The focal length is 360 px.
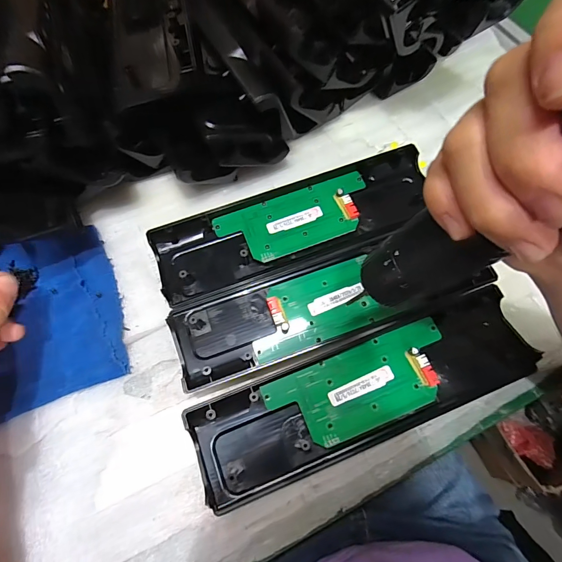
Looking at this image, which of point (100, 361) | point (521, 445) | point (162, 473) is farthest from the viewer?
point (521, 445)

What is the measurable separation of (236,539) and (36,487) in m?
0.14

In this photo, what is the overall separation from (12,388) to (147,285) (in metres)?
0.12

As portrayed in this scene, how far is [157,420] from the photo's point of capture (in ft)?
0.85

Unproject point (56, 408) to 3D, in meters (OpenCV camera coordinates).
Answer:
(-0.165, 0.093, 0.267)

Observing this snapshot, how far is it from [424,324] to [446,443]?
0.08 meters

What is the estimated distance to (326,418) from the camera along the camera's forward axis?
0.26m

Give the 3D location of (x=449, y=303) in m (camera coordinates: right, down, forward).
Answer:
(0.127, 0.017, 0.279)

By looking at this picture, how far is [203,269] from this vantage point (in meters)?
0.30

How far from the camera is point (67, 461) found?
253mm

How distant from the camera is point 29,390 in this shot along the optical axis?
0.27 m

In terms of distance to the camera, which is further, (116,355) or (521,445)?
(521,445)

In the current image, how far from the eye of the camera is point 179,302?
292 mm

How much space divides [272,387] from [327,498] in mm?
81

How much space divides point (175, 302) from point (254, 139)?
5.87 inches

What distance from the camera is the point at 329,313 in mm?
284

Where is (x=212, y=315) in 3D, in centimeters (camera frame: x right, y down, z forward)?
(-5.5, 2.7, 29.2)

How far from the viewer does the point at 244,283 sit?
0.994 ft

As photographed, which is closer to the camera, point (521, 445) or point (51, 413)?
point (51, 413)

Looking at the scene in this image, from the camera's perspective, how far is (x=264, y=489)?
25.0cm

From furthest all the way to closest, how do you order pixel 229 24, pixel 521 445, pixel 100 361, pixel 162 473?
pixel 521 445 → pixel 229 24 → pixel 100 361 → pixel 162 473

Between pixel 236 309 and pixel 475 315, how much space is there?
183 millimetres
